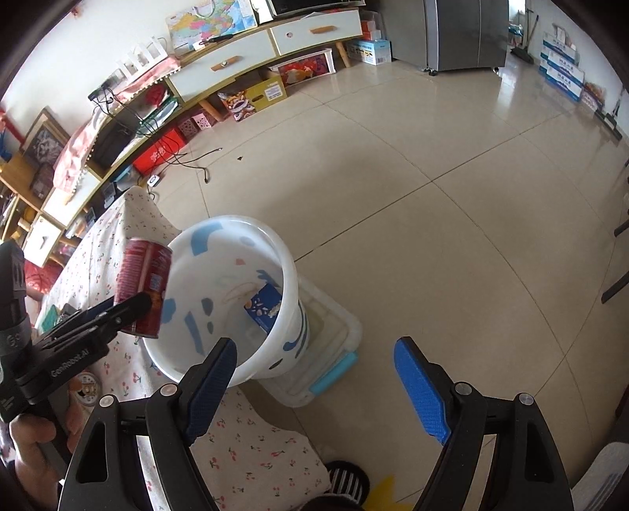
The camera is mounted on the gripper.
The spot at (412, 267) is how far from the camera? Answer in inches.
19.6
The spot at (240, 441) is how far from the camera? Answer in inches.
9.6
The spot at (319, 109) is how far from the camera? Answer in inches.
31.6
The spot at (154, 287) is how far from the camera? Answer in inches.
6.9
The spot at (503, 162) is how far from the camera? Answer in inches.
21.5
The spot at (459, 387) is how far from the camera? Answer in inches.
2.7
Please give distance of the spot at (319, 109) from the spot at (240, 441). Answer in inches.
41.2
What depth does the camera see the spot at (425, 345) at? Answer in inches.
17.1
